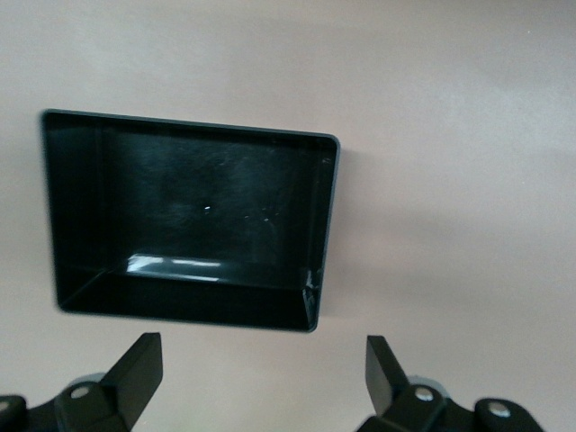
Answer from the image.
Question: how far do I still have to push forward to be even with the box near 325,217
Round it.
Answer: 27 cm.

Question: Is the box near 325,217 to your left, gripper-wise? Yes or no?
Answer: no

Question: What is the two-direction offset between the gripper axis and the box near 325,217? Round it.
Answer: Right 6 cm / up 3 cm.

